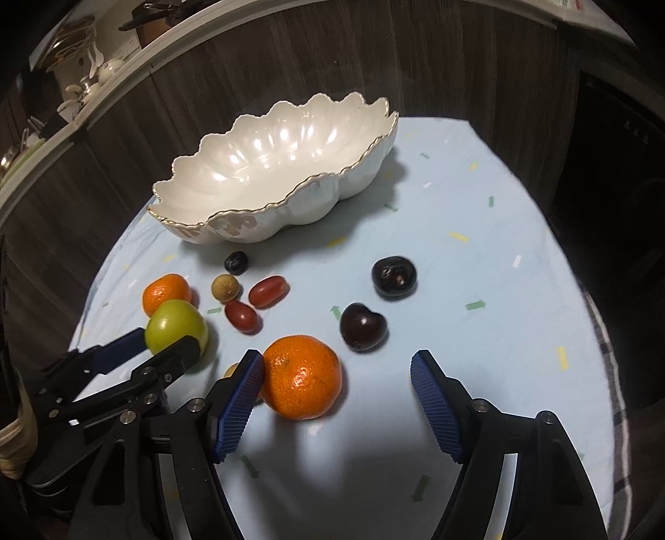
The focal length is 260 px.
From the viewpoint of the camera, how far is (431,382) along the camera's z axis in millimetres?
84

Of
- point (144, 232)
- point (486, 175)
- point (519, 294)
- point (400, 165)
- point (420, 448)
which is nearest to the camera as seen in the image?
point (420, 448)

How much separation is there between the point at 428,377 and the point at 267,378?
2.88 inches

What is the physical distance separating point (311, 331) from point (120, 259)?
0.32 meters

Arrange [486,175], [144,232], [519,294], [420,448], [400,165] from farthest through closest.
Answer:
[144,232] → [400,165] → [486,175] → [519,294] → [420,448]

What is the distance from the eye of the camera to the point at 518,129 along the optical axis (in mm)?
413

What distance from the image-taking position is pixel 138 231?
0.30 meters

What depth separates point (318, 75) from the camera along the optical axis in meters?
0.39

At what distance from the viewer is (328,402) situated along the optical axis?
0.11m

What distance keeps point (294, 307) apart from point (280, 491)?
12.2cm

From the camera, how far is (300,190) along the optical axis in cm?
15.1

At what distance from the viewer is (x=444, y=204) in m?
0.21

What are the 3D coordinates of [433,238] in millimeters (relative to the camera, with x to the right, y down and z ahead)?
(75, -37, 187)

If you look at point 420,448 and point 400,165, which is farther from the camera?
point 400,165

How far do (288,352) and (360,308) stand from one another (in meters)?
0.05

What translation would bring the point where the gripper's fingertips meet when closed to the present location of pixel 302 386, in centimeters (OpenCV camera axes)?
(-1.6, 0.8, -2.1)

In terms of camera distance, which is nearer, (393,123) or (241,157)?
(393,123)

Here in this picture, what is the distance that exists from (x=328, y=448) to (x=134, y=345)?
15.2 cm

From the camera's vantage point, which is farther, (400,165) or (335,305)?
(400,165)

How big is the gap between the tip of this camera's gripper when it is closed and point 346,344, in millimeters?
25

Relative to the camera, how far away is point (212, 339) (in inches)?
6.86

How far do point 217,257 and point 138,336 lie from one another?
4.31 inches

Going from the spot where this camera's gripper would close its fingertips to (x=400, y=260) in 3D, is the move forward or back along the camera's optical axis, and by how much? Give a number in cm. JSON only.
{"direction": "forward", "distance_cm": 2.7}

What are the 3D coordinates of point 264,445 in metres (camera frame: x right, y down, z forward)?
(-0.042, 0.092, 0.123)

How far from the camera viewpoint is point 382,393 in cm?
13.1

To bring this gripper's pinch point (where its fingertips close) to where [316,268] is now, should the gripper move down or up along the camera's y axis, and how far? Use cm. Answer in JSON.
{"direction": "up", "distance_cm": 5.0}

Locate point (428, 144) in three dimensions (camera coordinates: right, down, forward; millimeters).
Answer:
(117, -180, 275)
